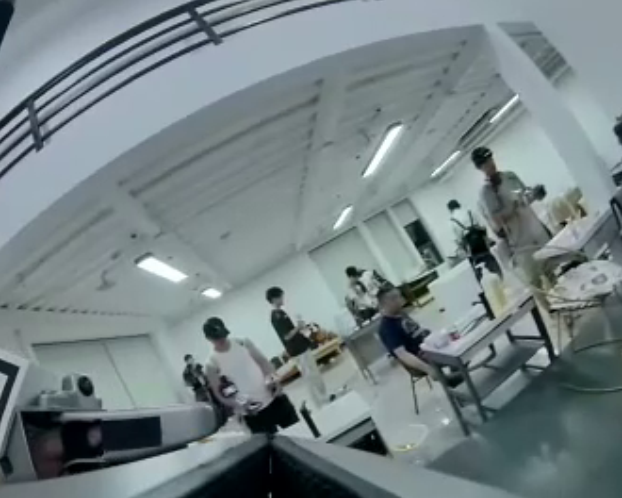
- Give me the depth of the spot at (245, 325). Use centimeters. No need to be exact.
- 425 centimeters.
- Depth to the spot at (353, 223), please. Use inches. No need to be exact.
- 196 inches.
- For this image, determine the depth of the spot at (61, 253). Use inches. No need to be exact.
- 79 inches.
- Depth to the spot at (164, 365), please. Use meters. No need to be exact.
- 3.91 meters.
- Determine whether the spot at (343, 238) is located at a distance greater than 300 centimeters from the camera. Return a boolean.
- True
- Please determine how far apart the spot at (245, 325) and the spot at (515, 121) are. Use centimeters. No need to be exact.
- 586 centimeters.
